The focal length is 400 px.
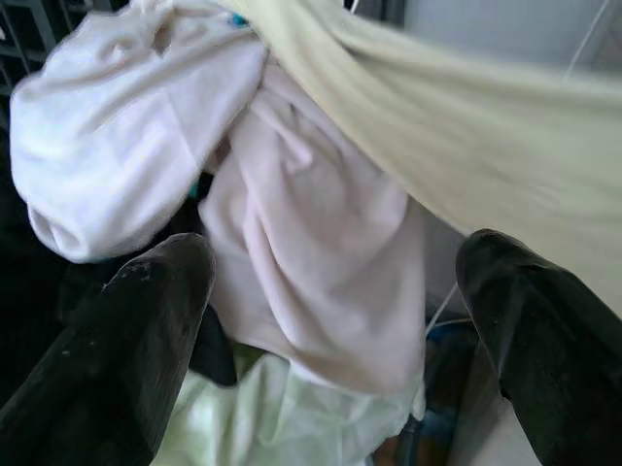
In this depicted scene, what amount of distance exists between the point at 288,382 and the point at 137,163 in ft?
0.453

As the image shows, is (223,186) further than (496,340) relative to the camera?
Yes

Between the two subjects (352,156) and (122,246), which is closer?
(122,246)

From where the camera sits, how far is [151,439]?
2.73 inches

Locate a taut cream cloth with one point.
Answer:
(466, 146)

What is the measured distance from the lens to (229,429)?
218 mm

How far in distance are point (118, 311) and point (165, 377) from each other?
0.018 metres

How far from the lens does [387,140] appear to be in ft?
0.696

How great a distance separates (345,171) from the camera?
21.9cm

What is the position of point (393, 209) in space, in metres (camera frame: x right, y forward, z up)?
(0.045, 0.227, 0.014)

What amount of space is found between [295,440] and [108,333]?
0.205 m

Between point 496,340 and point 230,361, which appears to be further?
point 230,361

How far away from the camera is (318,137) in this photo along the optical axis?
21.2cm

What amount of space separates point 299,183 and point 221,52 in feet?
0.282

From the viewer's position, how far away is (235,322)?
0.687 ft

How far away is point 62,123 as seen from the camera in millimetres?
183

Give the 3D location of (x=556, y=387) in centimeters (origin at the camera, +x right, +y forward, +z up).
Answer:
(4.0, 6.5, -2.5)

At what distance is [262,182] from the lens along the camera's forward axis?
0.638 ft
